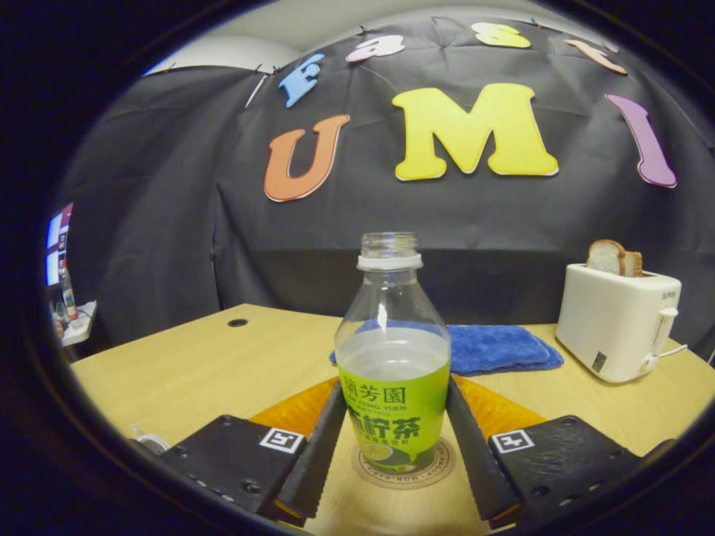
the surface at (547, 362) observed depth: 24 centimetres
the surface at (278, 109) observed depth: 78 centimetres
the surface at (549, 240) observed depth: 35 centimetres
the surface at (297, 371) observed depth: 32 centimetres
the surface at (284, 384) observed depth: 28 centimetres
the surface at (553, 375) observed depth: 22 centimetres
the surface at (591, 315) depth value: 21 centimetres
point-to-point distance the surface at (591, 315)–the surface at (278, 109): 125 centimetres
